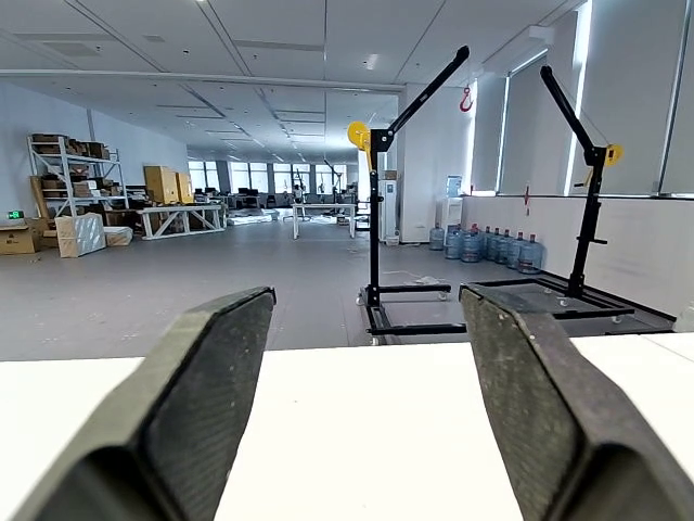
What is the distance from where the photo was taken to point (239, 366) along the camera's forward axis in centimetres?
7.9

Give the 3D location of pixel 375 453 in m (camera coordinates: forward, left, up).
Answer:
(0.296, -0.013, -0.159)

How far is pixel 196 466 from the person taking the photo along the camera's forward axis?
0.062m

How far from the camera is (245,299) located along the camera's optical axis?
0.278 feet

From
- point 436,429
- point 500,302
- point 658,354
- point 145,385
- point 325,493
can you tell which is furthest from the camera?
point 658,354

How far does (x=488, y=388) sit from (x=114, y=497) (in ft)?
0.252

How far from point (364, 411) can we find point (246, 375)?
0.293 meters

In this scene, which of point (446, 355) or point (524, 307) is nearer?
point (524, 307)

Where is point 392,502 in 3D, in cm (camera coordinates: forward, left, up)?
(25.0, -2.3, -17.1)

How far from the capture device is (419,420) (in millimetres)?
336

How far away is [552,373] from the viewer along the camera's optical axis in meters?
0.059

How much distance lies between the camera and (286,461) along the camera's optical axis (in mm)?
287

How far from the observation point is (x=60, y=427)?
32.7 cm

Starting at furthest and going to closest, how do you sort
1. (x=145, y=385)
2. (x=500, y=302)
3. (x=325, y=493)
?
(x=325, y=493) > (x=500, y=302) > (x=145, y=385)

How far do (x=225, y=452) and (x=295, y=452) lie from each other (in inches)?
10.09

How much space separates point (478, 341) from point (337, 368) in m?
0.365

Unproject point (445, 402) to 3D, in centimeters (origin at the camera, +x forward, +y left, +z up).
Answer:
(36.5, -9.3, -13.9)

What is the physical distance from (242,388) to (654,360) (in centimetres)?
56.7

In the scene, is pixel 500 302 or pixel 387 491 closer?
pixel 500 302

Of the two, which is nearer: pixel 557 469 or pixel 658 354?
pixel 557 469

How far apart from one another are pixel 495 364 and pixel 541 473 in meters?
0.023

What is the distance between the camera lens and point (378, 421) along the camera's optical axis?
1.097ft

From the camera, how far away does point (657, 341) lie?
0.500 m
